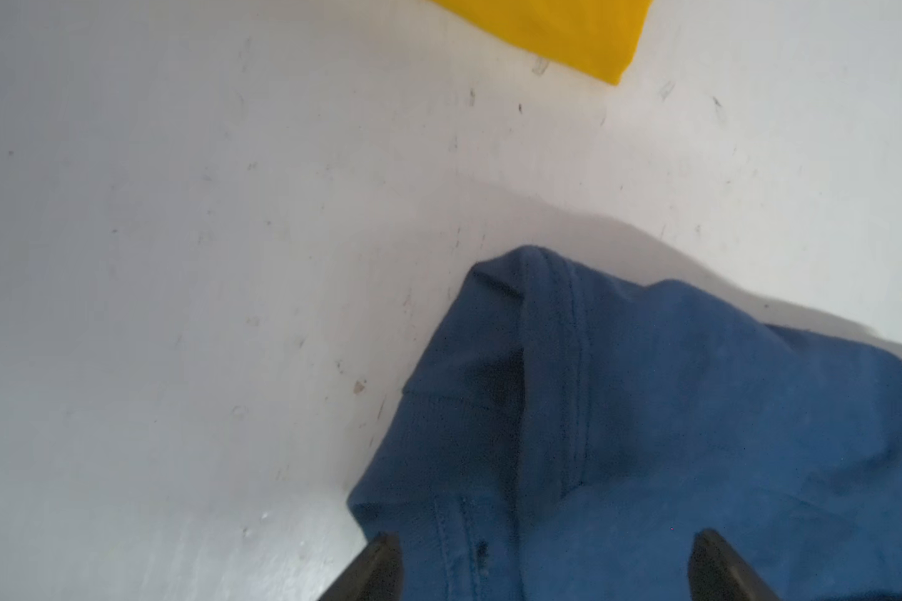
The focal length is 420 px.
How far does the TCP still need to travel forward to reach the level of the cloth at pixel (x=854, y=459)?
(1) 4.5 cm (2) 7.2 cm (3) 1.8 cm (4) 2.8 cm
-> (1)
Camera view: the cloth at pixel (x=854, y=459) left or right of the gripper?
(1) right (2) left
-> (1)
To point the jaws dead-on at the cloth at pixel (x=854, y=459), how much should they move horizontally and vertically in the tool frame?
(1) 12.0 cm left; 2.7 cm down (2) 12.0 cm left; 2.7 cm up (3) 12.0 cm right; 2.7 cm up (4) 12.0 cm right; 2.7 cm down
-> (4)
